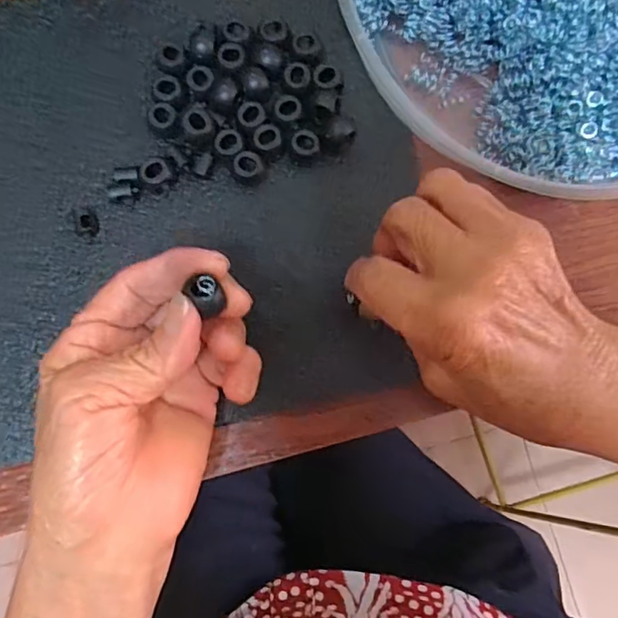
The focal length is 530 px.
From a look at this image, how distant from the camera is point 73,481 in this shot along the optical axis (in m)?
0.182

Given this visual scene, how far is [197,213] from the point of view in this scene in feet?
0.888

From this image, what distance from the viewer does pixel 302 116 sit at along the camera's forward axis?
10.57 inches

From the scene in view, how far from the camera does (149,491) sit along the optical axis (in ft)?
0.648

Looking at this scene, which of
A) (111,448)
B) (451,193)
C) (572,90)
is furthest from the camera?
(572,90)

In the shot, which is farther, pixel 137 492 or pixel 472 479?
pixel 472 479

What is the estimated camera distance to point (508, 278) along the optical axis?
0.607 ft

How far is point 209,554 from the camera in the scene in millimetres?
345

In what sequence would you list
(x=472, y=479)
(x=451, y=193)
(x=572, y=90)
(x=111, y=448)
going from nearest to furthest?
(x=111, y=448), (x=451, y=193), (x=572, y=90), (x=472, y=479)

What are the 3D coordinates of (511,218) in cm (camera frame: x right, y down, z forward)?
(7.7, -3.4, 20.1)

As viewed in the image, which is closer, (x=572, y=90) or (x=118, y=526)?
(x=118, y=526)

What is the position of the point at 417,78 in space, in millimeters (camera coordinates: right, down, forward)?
(58, -122, 278)

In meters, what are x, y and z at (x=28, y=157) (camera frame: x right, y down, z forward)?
(-0.147, -0.079, 0.273)

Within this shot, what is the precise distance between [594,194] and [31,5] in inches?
12.37

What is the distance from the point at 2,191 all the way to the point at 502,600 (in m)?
0.371

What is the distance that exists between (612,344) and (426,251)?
7.7cm

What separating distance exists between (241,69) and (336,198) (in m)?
0.082

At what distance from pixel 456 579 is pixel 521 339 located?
0.255 metres

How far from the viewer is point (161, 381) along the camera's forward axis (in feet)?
0.636

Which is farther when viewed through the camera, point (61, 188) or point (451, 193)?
point (61, 188)

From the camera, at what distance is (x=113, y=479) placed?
18.9 centimetres

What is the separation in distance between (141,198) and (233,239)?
0.053 meters

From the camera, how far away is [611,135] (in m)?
0.256
